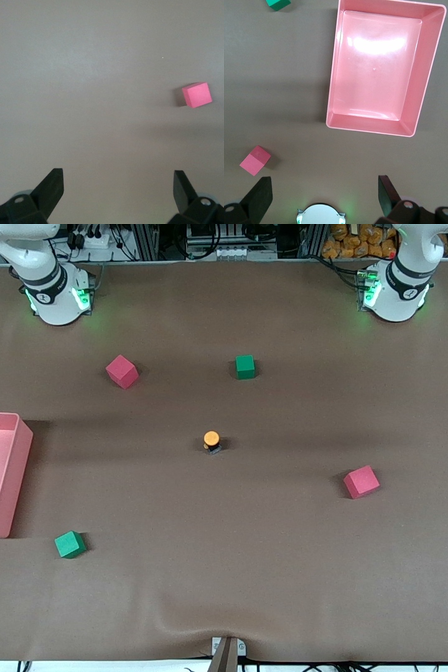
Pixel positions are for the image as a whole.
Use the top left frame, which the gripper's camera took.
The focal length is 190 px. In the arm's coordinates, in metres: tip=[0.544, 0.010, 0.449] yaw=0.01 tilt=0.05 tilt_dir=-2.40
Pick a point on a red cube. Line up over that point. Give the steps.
Red cube: pixel (197, 95)
Going straight down, the gripper lands at: (132, 112)
Error right in the picture: about 0.190 m
Error up in the picture: about 0.054 m
Picture right, in the arm's axes = (cos(yaw), sin(yaw)) = (cos(0.01), sin(0.01)) = (1.000, 0.010)
Picture up, in the arm's axes = (-sin(yaw), cos(yaw)) = (-0.010, 1.000)
Move = error right * picture right + error up * picture up = 0.190 * (1.000, 0.010) + 0.054 * (-0.010, 1.000) = (0.189, 0.056) m
Goal = tip + move = (0.544, 0.010) + (0.189, 0.056) = (0.733, 0.066) m
Length of the move = sqrt(0.189^2 + 0.056^2) = 0.197 m
Lined up to begin with (within 0.02 m)? 0.197 >= 0.02, so no
